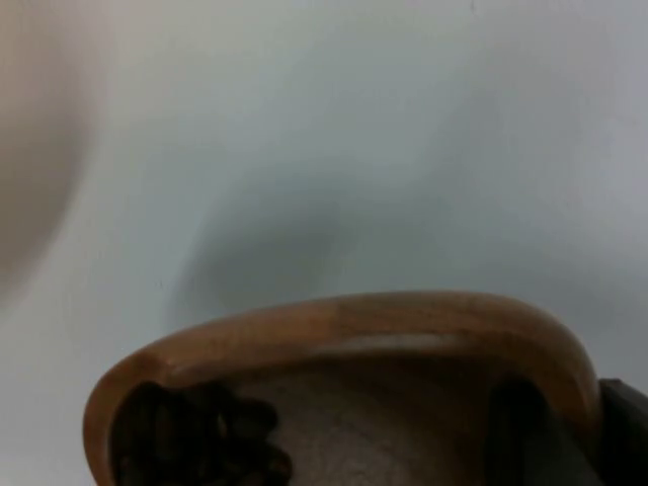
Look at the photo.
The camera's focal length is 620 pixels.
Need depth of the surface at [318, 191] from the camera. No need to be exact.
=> 182 millimetres
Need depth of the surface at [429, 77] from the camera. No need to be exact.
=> 183 millimetres
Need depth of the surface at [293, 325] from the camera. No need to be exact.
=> 112 millimetres
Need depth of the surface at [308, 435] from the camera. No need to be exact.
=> 127 millimetres
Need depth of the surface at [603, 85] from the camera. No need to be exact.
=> 181 millimetres
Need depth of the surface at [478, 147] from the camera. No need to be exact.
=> 181 millimetres
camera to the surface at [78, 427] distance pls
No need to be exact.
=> 181 millimetres
